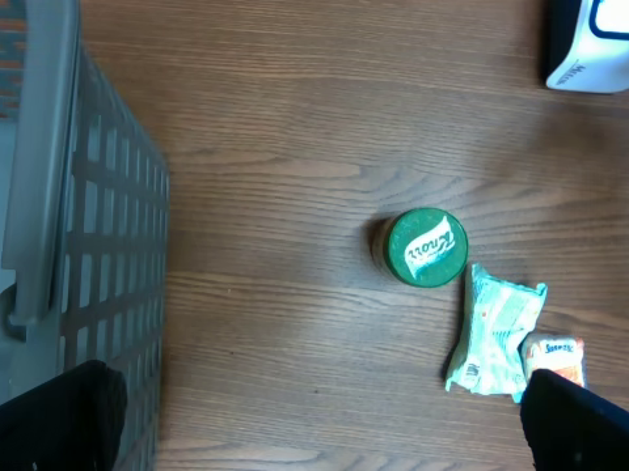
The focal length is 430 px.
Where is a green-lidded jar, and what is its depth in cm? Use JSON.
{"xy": [419, 244], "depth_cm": 33.6}
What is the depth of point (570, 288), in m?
0.429
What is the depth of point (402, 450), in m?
0.418
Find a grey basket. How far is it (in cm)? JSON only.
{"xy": [33, 174], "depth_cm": 14.8}
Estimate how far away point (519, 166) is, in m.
0.432
